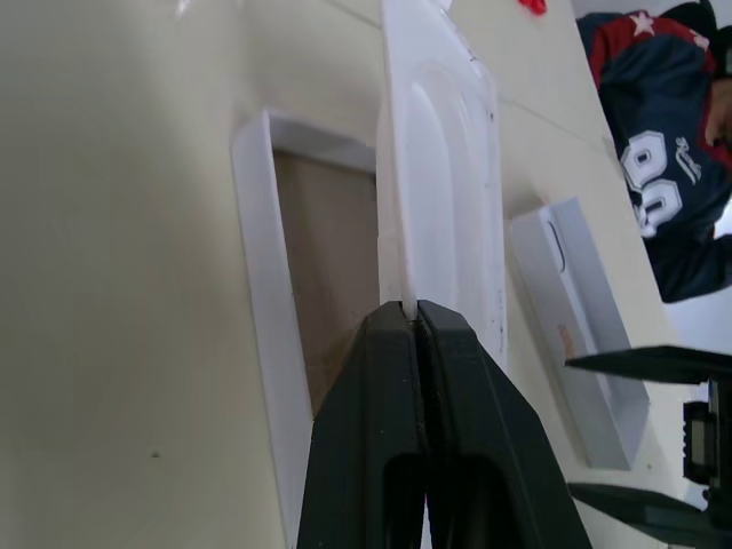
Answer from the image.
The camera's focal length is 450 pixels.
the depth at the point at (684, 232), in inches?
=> 34.1 inches.
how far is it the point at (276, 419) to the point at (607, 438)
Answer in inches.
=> 10.1 inches.
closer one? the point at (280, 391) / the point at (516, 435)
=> The point at (516, 435).
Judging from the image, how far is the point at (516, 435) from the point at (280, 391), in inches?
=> 3.7 inches.
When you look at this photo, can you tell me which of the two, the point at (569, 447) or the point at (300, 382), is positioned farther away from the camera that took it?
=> The point at (569, 447).
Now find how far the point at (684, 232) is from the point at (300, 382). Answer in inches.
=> 38.4 inches.
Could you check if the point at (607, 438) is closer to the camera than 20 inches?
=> Yes.
